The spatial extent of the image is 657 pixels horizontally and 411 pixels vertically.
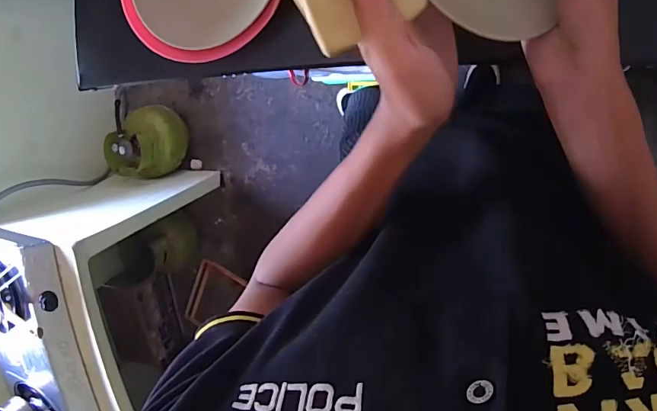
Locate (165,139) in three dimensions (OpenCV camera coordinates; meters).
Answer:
(-0.596, -0.227, 1.615)

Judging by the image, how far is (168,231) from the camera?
178.3cm

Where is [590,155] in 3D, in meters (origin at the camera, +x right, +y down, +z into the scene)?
(0.181, -0.032, 0.288)

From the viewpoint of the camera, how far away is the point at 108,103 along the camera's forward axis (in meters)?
1.491

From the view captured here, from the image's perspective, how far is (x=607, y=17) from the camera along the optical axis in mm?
246

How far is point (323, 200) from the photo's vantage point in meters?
0.374

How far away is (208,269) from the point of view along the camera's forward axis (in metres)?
1.925

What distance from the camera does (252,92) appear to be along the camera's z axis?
63.91 inches

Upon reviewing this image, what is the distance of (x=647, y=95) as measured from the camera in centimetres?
120.7

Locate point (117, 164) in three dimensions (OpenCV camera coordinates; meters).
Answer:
(-0.777, -0.134, 1.595)

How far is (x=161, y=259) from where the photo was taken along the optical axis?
1645 millimetres

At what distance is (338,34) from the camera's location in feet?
0.750
